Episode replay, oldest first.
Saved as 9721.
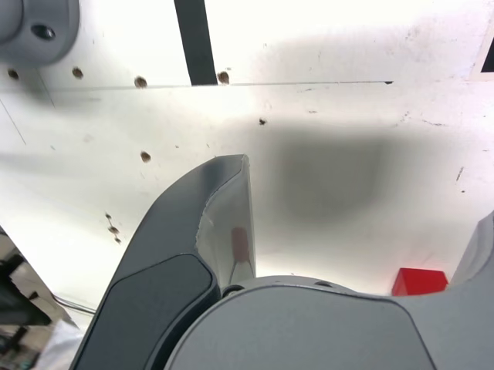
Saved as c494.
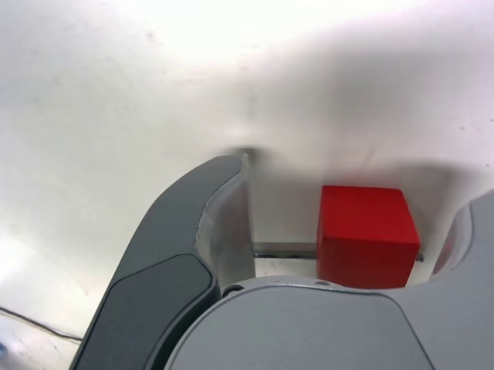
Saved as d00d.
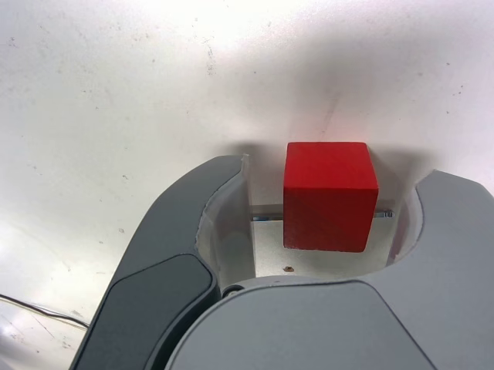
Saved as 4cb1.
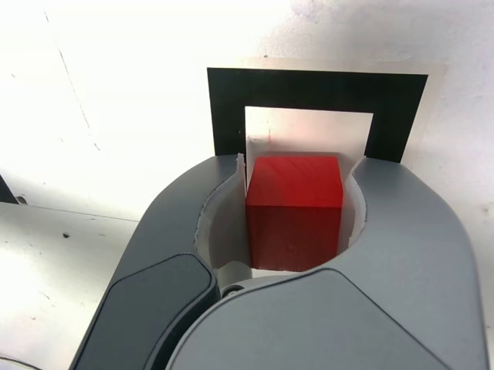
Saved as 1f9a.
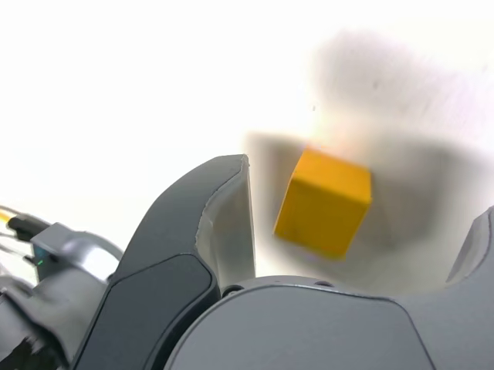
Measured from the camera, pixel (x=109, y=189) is 25.6 centimetres away.
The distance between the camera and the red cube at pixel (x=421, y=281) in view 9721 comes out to 28.0 centimetres.
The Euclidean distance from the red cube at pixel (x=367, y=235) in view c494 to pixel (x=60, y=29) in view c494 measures 16.6 centimetres.
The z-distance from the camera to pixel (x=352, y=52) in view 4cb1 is 12.7 centimetres.
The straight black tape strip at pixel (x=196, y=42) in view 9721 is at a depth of 20.2 centimetres.
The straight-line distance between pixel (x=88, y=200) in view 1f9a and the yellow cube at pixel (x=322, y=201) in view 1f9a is 21.8 centimetres.
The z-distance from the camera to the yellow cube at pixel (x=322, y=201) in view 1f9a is 14.9 centimetres.
